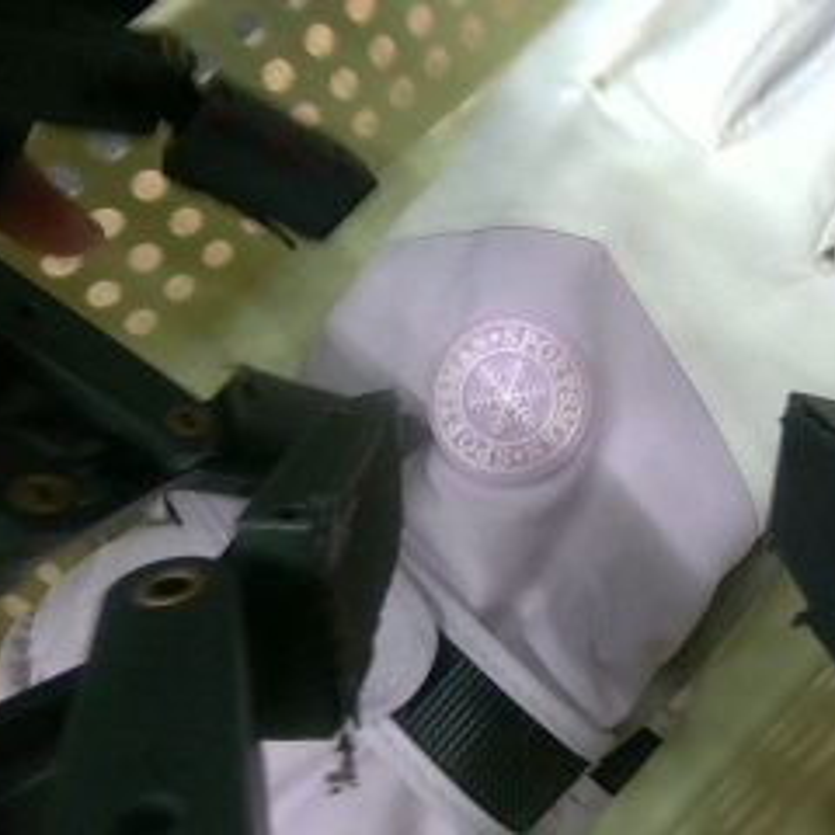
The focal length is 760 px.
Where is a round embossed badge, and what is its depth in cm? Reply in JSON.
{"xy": [513, 398], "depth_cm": 13.2}
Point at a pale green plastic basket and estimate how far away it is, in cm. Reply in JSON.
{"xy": [377, 64], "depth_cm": 22.1}
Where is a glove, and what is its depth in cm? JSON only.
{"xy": [680, 252], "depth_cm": 13.6}
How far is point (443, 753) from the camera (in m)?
0.12
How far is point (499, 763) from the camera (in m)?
0.12
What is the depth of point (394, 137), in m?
0.24
